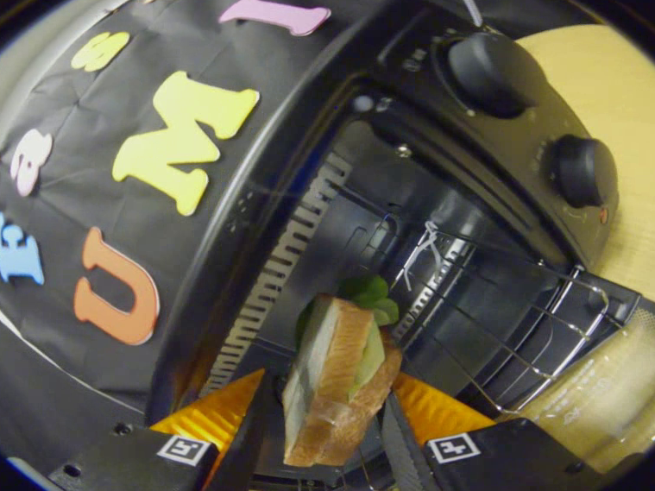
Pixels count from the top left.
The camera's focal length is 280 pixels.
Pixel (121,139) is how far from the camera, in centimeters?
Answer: 30.9cm
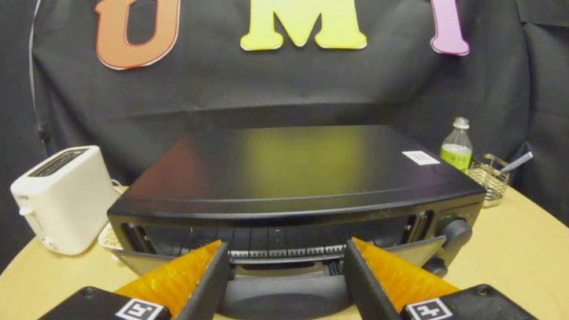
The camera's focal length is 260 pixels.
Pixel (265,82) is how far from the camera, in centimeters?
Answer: 61.2cm
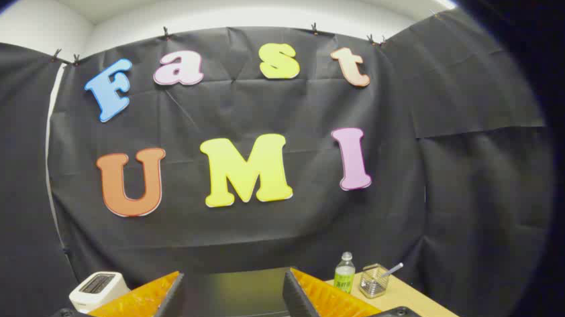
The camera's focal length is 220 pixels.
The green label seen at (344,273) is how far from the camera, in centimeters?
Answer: 50.4cm
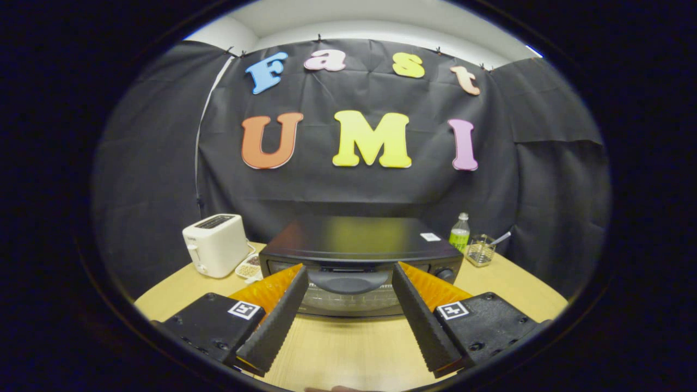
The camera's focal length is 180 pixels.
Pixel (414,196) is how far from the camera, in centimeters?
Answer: 72.4cm
